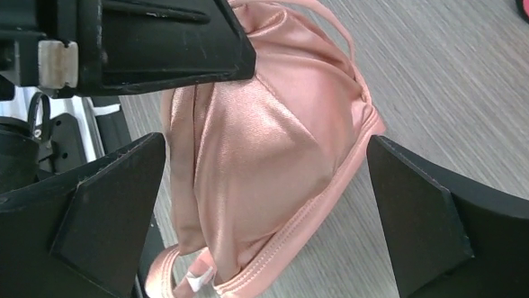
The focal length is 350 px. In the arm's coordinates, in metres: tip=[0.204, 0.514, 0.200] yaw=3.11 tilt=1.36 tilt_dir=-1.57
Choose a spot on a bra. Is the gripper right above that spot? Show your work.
Bra: pixel (269, 158)
Where the gripper would land: (266, 150)
Offset right in the picture ≈ 0.001 m
Offset up in the picture ≈ -0.002 m
Picture right, in the arm's axes = (cos(yaw), sin(yaw)) = (cos(3.11), sin(3.11)) = (-1.000, 0.032)
Picture up, in the arm's axes = (-sin(yaw), cos(yaw)) = (-0.032, -1.000)
Move = offset right × picture right + offset up × picture up = 0.001 × (-1.000, 0.032) + (-0.002) × (-0.032, -1.000) = (-0.001, 0.002) m
New position = tip + move = (0.204, 0.514) + (-0.001, 0.002) = (0.203, 0.516) m
Distance to move = √((-0.001)² + 0.002²) = 0.002 m
Lined up (within 0.02 m)? 0.002 < 0.02, so yes
